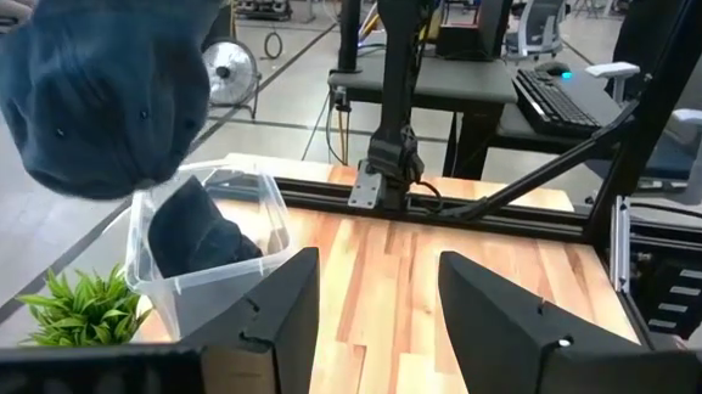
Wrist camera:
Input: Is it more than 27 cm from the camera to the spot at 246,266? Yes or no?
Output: Yes.
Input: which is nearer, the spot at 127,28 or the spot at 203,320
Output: The spot at 127,28.
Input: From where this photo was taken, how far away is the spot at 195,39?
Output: 33.7 cm.
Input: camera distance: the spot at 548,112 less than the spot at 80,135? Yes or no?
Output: No.
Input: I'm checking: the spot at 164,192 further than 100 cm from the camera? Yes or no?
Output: No.
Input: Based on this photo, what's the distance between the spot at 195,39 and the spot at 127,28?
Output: 5.4 cm.
